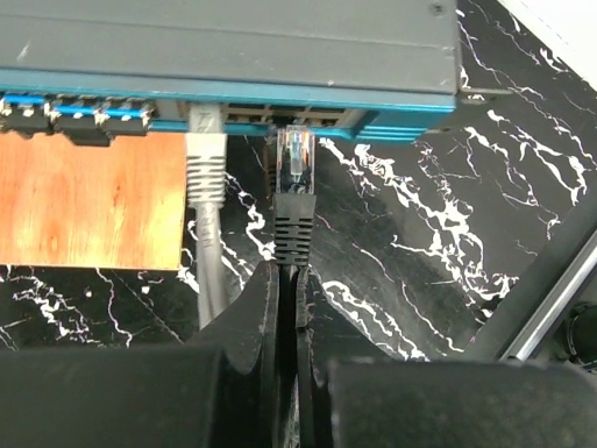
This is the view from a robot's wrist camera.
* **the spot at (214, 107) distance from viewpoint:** 0.147 meters
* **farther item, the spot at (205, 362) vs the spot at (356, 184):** The spot at (356, 184)
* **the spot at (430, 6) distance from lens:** 0.152 meters
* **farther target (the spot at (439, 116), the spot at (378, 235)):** The spot at (378, 235)
